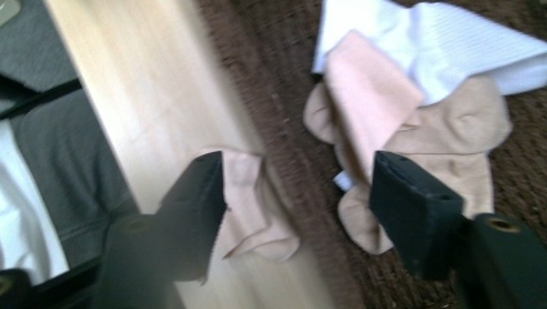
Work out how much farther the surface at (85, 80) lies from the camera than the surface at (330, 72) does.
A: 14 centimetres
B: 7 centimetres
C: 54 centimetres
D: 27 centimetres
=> B
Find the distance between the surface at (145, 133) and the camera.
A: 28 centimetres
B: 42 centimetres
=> A
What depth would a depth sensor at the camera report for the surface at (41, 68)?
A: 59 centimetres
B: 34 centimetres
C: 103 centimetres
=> C
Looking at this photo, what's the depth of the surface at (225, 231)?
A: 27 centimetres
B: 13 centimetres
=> A
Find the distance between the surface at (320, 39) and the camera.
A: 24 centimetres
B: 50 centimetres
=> A
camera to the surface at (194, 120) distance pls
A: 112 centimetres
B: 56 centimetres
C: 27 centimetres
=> C
